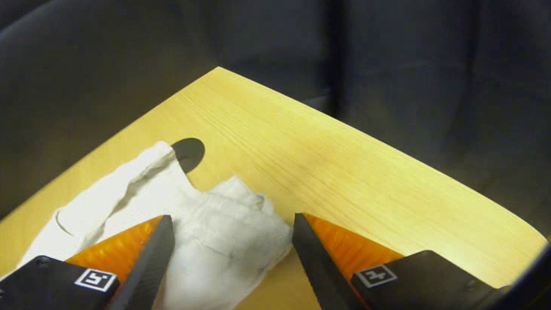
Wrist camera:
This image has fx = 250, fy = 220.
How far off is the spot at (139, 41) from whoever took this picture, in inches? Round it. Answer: 9 inches
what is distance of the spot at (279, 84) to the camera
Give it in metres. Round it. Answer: 0.46 metres
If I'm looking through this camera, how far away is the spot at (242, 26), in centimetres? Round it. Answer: 33 centimetres
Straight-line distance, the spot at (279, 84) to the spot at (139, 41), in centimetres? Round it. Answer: 29 centimetres
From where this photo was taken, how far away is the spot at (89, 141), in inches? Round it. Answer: 11 inches
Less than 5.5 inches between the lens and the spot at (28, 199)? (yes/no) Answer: no
